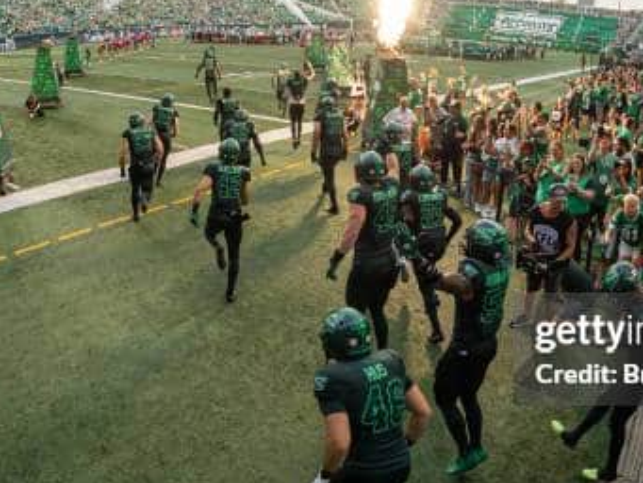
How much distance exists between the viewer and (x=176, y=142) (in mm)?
20310

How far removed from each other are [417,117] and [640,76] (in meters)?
15.4

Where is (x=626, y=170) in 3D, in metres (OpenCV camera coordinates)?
(4.42, -1.02, 11.05)

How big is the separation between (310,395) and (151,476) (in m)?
1.82

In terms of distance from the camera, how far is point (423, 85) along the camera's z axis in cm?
2228

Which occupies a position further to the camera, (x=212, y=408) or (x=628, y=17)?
(x=628, y=17)

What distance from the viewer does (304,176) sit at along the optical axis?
55.5 feet

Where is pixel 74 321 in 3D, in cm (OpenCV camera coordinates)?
(-284, 93, 962)

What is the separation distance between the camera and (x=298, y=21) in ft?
254

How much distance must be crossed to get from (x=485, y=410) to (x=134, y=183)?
7732 mm

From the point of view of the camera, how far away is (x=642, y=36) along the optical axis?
70829mm

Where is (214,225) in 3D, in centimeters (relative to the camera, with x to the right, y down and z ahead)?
(-127, -20, 972)

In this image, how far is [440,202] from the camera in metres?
8.83

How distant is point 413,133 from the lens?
53.3 feet

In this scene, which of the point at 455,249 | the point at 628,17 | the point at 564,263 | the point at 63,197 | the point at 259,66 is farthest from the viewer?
the point at 628,17

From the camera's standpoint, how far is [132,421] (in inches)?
290

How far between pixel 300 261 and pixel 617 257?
14.7 ft

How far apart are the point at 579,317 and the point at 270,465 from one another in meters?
3.34

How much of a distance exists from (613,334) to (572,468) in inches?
49.5

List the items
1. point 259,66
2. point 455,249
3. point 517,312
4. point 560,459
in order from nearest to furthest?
point 560,459, point 517,312, point 455,249, point 259,66

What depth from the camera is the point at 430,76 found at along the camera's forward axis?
20252mm

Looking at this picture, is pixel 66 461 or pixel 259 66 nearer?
pixel 66 461

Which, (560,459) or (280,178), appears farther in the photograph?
(280,178)
